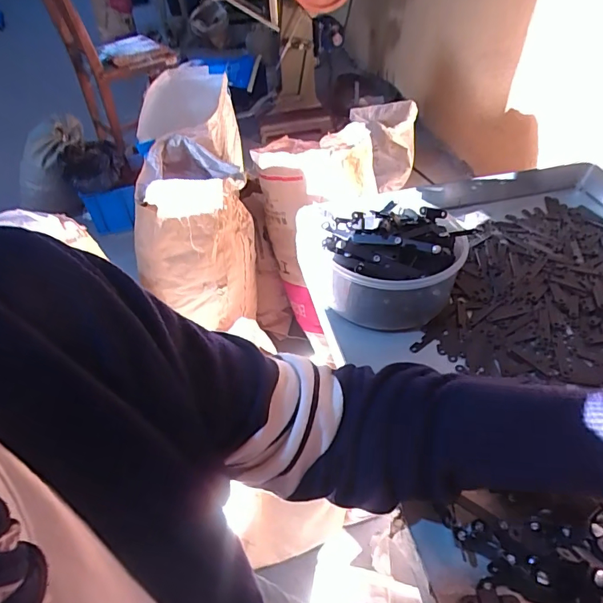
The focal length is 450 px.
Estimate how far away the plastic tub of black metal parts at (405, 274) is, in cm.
46.3
